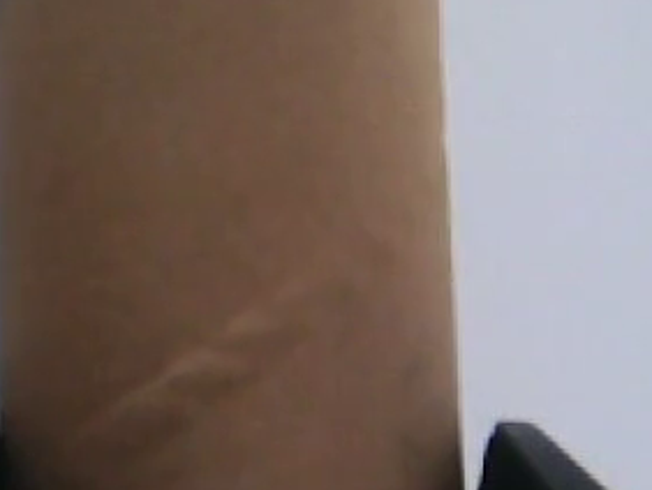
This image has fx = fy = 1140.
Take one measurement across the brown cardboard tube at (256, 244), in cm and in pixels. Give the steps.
True size ~ 4.7 cm
Endpoints: (5, 249), (447, 241)
Apparent size = sqrt((447 - 5)**2 + (249 - 241)**2) = 442 px
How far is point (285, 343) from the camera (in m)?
0.110
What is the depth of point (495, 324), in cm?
19.2
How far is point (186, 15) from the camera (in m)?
0.112
